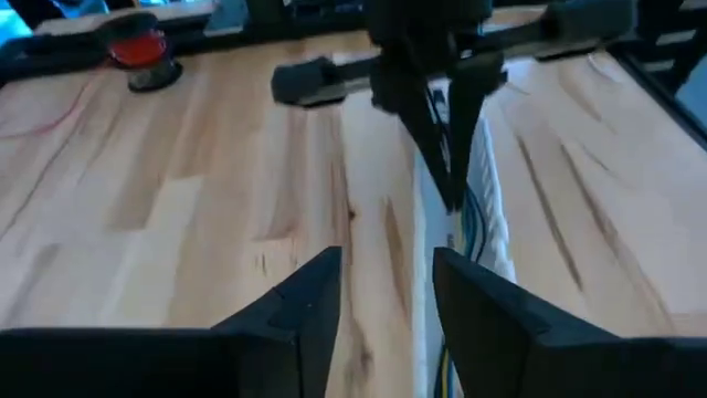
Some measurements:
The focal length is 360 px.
<question>Camera distance of the spot at pixel (88, 37)?</question>
<answer>~48.4 cm</answer>
<question>Tell me how far into the scene the spot at pixel (117, 199) sits, measured from the camera.</question>
<answer>~31.3 cm</answer>
<question>Which one is closer up, the spot at pixel (90, 217) or the spot at pixel (310, 65)?</question>
<answer>the spot at pixel (310, 65)</answer>
<question>What's the depth of the spot at pixel (77, 315) in this frame?</question>
<answer>~24.8 cm</answer>
<question>From this vantage point, how far off is the spot at pixel (217, 125)?</question>
<answer>~36.2 cm</answer>
<question>depth from camera for the spot at pixel (193, 261)</question>
<answer>~26.5 cm</answer>
